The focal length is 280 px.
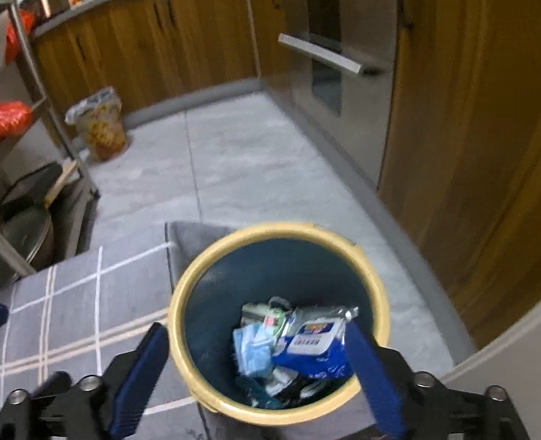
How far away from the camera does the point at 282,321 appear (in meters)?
0.445

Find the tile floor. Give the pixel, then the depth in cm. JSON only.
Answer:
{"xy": [240, 165], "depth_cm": 97.6}

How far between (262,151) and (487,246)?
830 mm

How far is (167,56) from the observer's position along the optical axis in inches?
45.99

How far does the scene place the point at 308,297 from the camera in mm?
473

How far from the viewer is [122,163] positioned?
1120mm

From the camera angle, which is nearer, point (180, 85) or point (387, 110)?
point (387, 110)

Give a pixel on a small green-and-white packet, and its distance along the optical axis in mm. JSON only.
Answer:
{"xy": [272, 316], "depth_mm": 443}

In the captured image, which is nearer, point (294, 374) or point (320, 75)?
point (294, 374)

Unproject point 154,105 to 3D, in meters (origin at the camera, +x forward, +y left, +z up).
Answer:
(1.327, 0.605, 0.623)

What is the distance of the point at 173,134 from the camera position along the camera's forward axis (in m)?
1.236

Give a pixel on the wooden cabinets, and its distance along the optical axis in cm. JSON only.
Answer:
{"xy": [148, 46], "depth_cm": 109.7}

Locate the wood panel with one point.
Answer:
(500, 124)

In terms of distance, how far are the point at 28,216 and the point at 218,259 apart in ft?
2.120

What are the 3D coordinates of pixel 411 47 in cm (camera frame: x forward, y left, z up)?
(36.6, -23.7, 29.7)

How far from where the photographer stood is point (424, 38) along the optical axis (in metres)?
0.329

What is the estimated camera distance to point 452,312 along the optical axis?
445mm

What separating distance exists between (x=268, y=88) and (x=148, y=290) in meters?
1.238

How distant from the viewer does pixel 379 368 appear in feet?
0.252

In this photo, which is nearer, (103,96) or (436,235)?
(436,235)

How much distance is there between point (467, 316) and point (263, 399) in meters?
0.394
